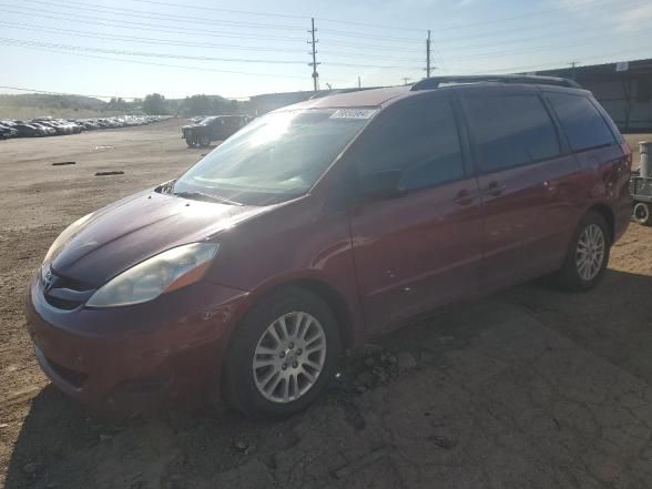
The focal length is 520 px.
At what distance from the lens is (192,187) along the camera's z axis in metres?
3.69

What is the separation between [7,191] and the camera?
42.1ft

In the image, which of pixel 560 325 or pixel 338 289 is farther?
pixel 560 325

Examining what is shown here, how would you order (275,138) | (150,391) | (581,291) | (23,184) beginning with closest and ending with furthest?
(150,391)
(275,138)
(581,291)
(23,184)

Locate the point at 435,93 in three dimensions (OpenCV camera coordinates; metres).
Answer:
(0.76, -1.05, 3.66)

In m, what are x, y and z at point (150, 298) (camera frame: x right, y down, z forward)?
(-0.83, 0.26, 2.47)

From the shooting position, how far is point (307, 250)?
2.81m

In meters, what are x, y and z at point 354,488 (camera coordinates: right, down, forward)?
(0.13, 1.10, 2.35)

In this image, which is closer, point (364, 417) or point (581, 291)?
point (364, 417)

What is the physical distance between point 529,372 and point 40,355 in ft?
9.50

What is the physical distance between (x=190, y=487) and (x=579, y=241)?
373 centimetres

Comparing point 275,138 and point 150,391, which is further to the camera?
point 275,138

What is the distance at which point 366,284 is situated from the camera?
3092 millimetres

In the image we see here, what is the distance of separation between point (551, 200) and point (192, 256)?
2.96 metres

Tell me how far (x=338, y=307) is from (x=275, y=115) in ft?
6.07

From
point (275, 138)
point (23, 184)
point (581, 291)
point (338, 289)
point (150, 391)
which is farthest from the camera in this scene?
point (23, 184)

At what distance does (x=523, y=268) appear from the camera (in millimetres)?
4105

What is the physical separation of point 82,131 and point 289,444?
7239 centimetres

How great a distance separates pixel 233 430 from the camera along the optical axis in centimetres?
282

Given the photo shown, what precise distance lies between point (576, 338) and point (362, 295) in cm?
181

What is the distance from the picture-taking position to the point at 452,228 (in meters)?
3.48

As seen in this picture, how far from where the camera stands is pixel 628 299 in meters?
4.49

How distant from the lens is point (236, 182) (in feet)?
11.5
